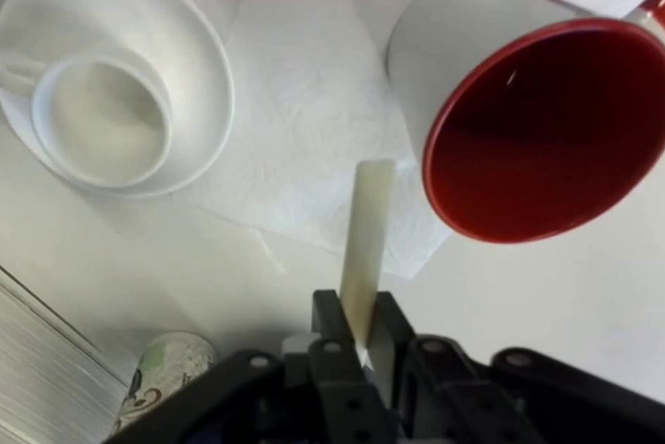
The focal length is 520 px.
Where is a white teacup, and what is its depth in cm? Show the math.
Position in the image: (97, 93)
Endpoints: (32, 124), (172, 112)
Apparent size = √((172 − 32)² + (124 − 112)²) = 141 px
Real size ≈ 6.4 cm
Depth = focal length × real size ÷ apparent size = 520 × 6.4 ÷ 141 = 23.6 cm
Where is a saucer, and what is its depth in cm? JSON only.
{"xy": [185, 52], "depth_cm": 25.9}
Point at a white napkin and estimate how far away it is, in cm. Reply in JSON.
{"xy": [317, 111], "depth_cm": 29.2}
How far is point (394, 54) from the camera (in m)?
0.254
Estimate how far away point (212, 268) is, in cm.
36.7
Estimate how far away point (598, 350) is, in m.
0.419
